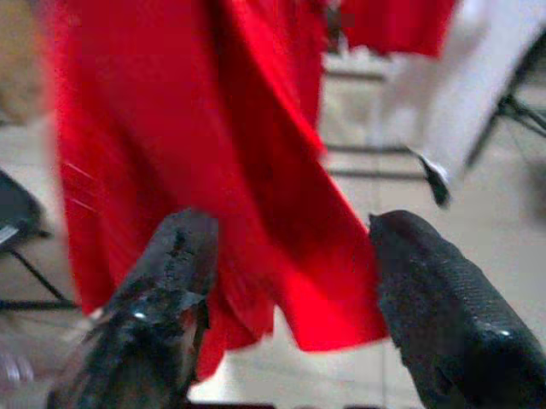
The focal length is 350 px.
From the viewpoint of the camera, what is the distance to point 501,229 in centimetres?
92.0

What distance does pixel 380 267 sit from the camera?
0.090 metres

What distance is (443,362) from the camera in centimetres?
6.2

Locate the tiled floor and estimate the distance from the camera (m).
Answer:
[358,375], 0.740 m

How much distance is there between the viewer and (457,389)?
0.198ft

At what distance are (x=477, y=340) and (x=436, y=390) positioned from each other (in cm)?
1.6

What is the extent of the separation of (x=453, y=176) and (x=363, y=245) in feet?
3.458

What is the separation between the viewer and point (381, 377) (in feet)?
2.405

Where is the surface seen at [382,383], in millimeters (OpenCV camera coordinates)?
(233, 388, 726)

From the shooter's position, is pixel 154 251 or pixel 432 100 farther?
pixel 432 100

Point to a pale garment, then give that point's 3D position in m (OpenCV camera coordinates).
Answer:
[452,77], at (0.478, -0.331, 0.907)

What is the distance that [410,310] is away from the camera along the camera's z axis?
0.241 feet

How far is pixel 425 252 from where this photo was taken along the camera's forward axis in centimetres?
7.3

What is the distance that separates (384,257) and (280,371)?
0.766 m

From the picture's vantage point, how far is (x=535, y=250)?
0.878 metres

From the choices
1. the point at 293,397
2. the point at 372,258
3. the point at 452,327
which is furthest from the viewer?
the point at 293,397

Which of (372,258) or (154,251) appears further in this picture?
(372,258)

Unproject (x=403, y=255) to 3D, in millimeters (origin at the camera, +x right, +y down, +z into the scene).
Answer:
(30, 13, 79)
